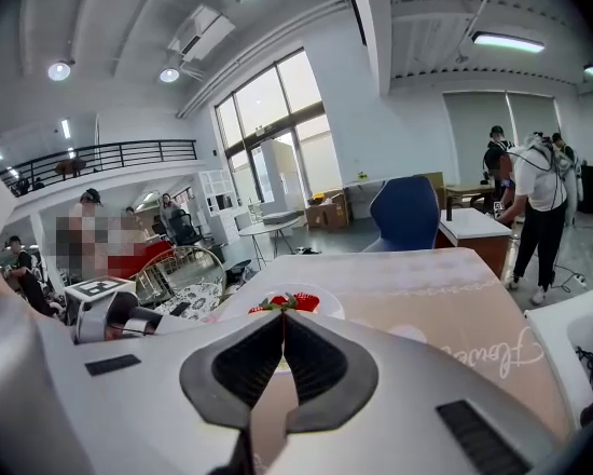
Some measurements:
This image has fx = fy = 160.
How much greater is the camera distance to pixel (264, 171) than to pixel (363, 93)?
1.88 meters.
